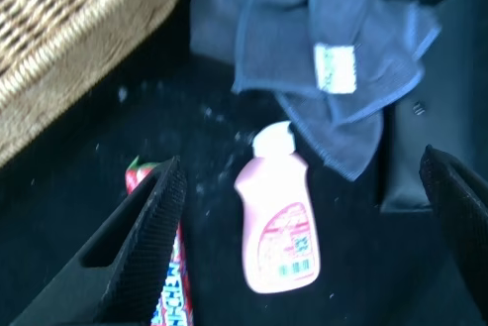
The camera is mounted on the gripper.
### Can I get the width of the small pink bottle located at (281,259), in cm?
Roughly 4.6 cm

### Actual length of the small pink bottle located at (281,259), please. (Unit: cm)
Roughly 11.1 cm

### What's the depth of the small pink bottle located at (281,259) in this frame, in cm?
Roughly 21.8 cm

